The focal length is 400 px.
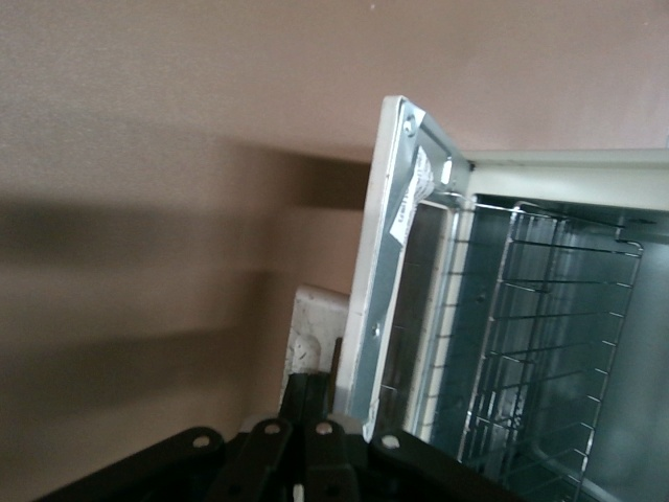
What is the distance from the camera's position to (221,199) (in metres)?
0.227

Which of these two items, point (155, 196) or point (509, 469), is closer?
point (155, 196)

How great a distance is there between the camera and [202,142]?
0.216 metres

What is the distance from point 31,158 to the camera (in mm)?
177

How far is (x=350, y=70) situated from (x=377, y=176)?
0.492 ft

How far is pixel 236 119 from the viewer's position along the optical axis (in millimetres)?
224

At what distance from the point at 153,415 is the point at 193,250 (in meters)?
0.098

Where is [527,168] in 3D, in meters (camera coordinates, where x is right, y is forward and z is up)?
(0.112, 0.240, 0.050)

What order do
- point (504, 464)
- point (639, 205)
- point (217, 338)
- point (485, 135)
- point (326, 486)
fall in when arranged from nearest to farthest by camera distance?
point (326, 486) → point (639, 205) → point (217, 338) → point (485, 135) → point (504, 464)

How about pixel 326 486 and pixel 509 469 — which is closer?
pixel 326 486

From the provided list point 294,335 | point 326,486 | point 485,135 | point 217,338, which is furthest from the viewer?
point 485,135

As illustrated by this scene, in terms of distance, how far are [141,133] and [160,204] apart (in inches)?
1.43

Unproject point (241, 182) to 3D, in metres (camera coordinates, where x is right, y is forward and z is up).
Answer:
(-0.056, 0.232, 0.040)

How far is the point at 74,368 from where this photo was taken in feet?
0.662

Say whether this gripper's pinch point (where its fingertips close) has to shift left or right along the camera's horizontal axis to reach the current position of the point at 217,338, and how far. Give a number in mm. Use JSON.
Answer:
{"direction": "left", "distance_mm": 63}

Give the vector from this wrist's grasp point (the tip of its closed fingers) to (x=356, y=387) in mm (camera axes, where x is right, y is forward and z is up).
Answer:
(16, -14, 6)

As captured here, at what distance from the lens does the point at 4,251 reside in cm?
17.8

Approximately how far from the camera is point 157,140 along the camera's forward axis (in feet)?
0.669

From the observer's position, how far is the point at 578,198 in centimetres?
21.4

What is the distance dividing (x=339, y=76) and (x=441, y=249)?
0.136 metres

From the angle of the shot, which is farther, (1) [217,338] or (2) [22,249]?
(1) [217,338]

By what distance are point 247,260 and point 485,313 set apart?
19.4 cm

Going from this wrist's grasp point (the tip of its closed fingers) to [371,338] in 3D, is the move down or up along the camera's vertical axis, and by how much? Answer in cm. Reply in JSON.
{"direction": "up", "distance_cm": 2.2}

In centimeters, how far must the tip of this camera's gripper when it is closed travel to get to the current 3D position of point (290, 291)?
11.3

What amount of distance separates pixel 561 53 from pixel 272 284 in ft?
1.159

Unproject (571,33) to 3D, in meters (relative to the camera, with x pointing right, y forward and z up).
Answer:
(0.222, 0.382, 0.209)

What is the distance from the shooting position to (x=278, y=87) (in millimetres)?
234
